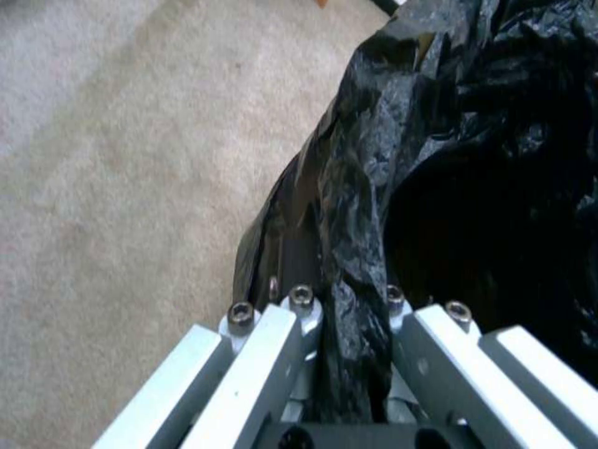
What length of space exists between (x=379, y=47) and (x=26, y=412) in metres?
0.34

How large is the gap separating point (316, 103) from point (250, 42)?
17.3cm

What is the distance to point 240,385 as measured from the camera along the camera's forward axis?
2.49 inches

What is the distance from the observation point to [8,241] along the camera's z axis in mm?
298

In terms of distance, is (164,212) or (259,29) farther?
(259,29)

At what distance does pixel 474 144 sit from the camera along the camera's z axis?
18.0cm

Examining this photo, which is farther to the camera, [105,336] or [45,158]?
[45,158]

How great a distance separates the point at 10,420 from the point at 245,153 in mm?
362

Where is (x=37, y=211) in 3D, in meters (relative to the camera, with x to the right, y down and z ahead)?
(-0.281, -0.009, 0.321)

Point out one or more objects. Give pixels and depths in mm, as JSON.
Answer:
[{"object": "black bag", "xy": [349, 249], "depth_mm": 87}]

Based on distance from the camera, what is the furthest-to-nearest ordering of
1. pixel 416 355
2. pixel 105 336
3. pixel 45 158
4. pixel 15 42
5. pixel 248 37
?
pixel 248 37
pixel 15 42
pixel 45 158
pixel 105 336
pixel 416 355

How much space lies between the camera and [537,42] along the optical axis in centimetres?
15.7

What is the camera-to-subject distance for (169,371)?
0.07 meters

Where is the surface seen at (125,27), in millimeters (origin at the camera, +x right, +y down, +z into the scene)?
(-289, -242, 499)

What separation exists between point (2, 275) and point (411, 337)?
373mm

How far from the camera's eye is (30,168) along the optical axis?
0.34 meters

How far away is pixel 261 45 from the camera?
67.2 centimetres

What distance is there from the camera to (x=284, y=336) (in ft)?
0.25
